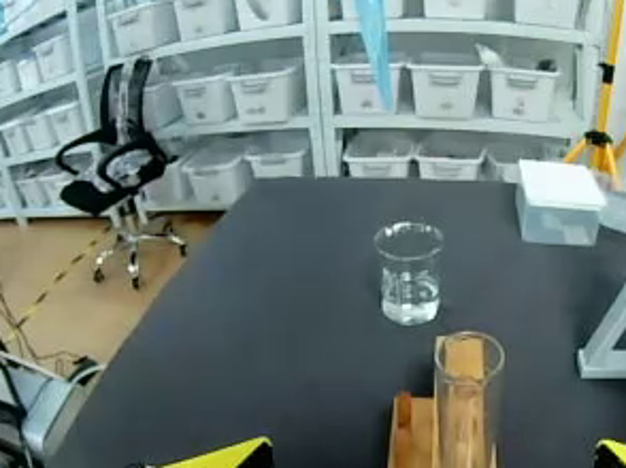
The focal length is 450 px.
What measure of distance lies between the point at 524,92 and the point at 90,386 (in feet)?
6.63

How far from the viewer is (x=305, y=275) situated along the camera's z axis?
1.736 feet

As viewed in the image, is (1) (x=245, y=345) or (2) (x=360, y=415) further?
(1) (x=245, y=345)

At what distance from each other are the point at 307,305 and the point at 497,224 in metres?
0.28

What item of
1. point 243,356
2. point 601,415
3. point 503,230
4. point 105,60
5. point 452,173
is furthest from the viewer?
point 105,60

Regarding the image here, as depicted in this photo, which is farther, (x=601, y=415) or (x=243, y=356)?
(x=243, y=356)

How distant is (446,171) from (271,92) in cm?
84.9

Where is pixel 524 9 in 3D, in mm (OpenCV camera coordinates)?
(753, -910, 1462)

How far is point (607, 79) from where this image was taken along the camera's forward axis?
135.7 cm

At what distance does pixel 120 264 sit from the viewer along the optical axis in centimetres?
219.6

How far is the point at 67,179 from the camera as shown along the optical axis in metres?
2.64

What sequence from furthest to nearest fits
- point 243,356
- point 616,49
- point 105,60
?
point 105,60 > point 616,49 > point 243,356

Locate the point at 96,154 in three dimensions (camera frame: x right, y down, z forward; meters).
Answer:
(-1.273, -0.477, 2.368)

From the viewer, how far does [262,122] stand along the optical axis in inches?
78.68

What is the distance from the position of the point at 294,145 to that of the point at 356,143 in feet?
1.00

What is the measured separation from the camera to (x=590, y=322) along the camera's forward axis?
15.08 inches

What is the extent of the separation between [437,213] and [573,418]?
14.63 inches

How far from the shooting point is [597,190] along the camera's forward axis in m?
0.50

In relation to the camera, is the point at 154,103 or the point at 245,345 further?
the point at 154,103

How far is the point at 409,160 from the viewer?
6.520ft

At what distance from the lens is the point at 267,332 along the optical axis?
0.45 meters

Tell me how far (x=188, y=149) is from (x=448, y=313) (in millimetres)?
2261

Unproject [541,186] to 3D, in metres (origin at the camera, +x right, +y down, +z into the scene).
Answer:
(0.288, -0.068, 0.521)
